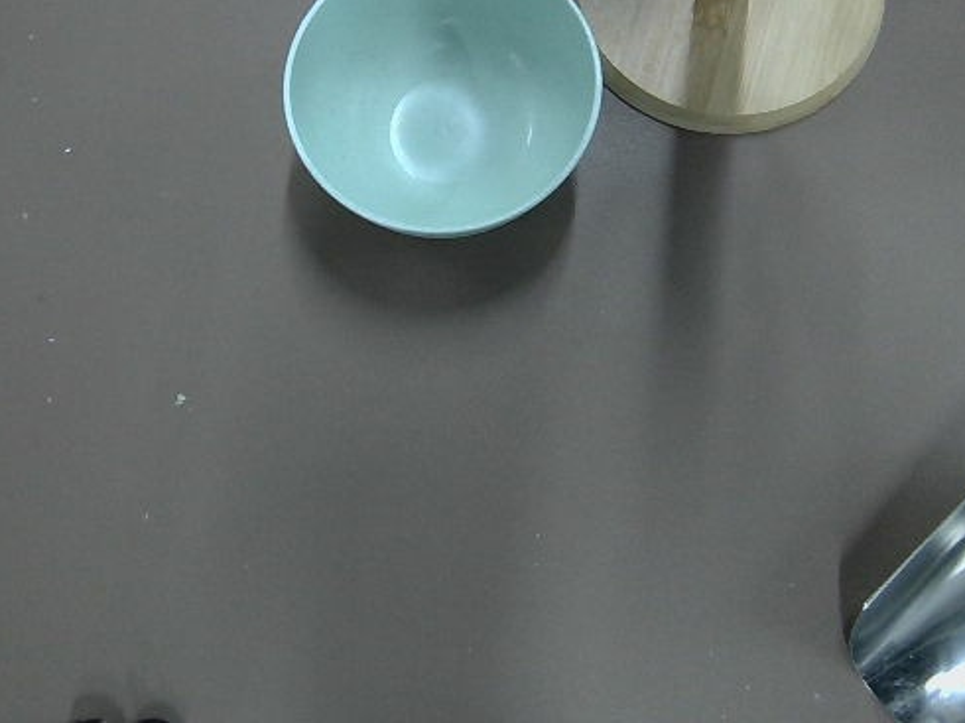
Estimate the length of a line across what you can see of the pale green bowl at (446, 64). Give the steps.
Actual size ≈ 13.2 cm
Edges: (304, 19), (580, 157)
Size in pixels = √((580 - 304)² + (157 - 19)²) = 309 px
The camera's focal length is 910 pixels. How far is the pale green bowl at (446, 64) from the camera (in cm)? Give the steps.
Distance from the camera = focal length · actual size / size in pixels = 910 · 13.2 / 309 = 38.9 cm
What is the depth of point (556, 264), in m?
0.416
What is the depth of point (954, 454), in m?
0.384
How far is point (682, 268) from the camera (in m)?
0.411
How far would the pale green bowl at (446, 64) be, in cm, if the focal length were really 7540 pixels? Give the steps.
Distance from the camera = focal length · actual size / size in pixels = 7540 · 13.2 / 309 = 322.1 cm
